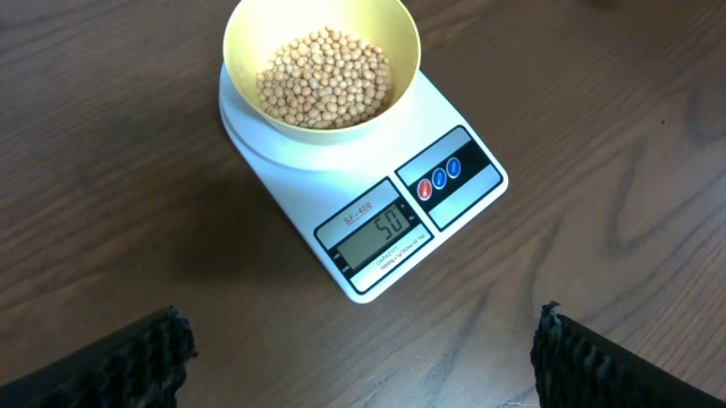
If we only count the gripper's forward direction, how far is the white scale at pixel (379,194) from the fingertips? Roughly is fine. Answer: That'd be 17 cm.
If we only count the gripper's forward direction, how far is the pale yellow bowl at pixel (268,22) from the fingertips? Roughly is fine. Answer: That'd be 20 cm.
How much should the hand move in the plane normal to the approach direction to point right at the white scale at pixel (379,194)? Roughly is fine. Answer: Go 1 cm right and 4 cm down.
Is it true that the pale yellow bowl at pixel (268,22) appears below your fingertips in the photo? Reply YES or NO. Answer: NO.
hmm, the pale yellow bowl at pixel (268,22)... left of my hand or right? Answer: Left, no doubt.
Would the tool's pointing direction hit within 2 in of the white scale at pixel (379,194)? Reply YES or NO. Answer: YES
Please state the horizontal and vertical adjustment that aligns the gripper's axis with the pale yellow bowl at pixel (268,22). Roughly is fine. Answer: Shift 7 cm left and 7 cm up.
